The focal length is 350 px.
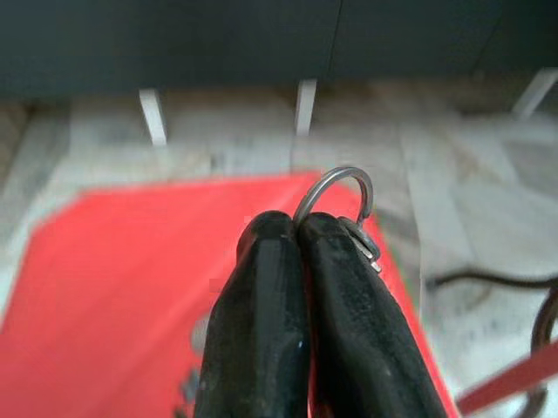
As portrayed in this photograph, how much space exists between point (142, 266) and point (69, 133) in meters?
0.909

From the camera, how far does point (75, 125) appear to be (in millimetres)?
984

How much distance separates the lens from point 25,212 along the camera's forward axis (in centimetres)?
80.7

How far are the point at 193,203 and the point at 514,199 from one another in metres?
0.913

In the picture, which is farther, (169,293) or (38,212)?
(38,212)

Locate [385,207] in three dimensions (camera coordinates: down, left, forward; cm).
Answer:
(0.6, -26.4, 85.5)

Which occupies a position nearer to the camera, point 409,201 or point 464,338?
point 464,338

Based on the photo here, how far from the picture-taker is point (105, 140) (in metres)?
0.955

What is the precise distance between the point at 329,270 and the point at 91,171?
37.69 inches

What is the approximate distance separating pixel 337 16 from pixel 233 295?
2.450ft

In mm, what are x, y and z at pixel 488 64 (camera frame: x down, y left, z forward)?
(-344, -513, 842)

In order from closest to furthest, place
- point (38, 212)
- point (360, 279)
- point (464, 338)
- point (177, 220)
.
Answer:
1. point (360, 279)
2. point (177, 220)
3. point (464, 338)
4. point (38, 212)

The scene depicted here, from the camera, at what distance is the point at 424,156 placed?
0.970m

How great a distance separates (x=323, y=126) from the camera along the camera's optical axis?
103.2 centimetres

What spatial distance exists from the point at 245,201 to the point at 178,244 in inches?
2.40

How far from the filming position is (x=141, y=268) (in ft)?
0.760

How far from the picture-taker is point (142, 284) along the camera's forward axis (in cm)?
22.5

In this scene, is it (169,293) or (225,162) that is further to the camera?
(225,162)

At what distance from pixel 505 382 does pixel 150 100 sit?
2.793 feet

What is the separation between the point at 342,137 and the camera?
100.5cm

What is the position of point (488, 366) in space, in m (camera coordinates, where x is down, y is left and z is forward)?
(0.298, -0.391, 0.642)

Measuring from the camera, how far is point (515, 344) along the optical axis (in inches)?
26.31

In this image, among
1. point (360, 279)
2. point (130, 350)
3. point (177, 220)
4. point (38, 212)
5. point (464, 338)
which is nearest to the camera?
point (360, 279)
